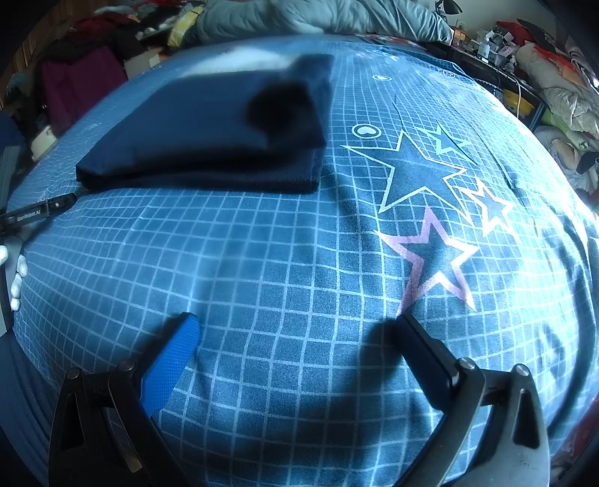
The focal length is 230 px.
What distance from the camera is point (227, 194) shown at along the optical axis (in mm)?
160

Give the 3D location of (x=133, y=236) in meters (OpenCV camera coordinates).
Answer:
(-0.119, -0.009, 0.138)

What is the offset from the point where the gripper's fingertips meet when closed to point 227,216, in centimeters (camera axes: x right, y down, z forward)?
(-4.7, -5.8, 1.8)

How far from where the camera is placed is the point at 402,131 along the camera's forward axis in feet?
0.667

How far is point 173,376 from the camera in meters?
0.076

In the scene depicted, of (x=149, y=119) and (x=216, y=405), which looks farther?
(x=149, y=119)

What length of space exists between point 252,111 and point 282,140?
45mm

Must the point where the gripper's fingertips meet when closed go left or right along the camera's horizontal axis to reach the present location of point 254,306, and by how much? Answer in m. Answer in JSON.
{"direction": "left", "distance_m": 0.022}

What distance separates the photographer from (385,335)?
10.3 cm

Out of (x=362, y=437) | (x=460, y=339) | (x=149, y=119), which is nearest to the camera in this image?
(x=362, y=437)

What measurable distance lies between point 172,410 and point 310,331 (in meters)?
0.083

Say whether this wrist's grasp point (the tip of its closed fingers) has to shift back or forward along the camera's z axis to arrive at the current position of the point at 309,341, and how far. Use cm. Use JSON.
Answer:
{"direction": "back", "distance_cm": 2.7}

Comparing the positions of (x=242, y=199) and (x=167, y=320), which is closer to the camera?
(x=167, y=320)

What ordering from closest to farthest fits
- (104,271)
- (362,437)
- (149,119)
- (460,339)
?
(362,437) → (460,339) → (104,271) → (149,119)

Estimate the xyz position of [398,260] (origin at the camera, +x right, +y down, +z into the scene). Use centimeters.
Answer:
(6.0, 0.7, 12.6)

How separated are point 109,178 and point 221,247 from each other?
17.0 cm

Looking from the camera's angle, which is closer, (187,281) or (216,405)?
(216,405)

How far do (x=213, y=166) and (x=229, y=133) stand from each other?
0.091ft

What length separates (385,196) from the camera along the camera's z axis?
153mm

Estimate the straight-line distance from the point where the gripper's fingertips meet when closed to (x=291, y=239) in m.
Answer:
0.042

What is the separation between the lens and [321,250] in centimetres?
13.1

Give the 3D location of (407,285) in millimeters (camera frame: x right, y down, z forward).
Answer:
(62, 20, 117)

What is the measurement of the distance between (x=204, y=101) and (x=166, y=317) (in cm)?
19.9

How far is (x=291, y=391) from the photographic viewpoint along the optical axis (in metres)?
0.090

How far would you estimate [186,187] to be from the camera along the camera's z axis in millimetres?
167

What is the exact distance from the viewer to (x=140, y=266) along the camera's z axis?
125mm

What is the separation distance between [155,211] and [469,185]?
0.875 feet
